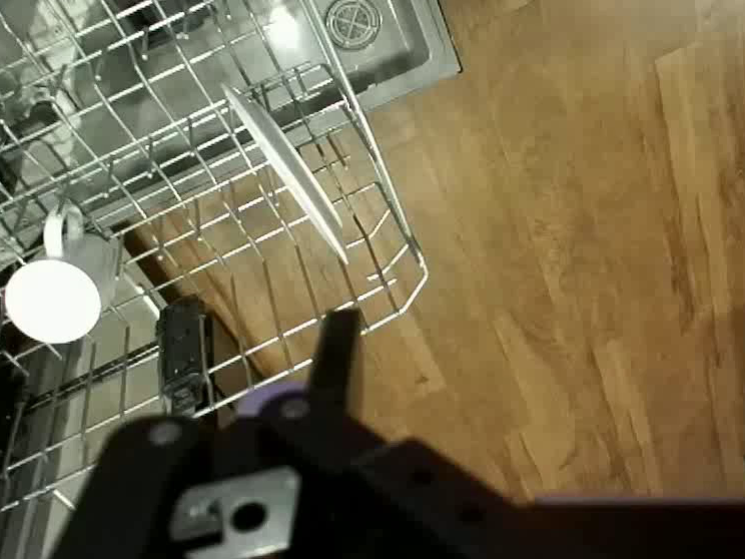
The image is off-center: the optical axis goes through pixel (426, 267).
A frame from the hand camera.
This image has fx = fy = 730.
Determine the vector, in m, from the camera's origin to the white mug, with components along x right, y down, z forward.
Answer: (-0.338, 0.025, 0.674)
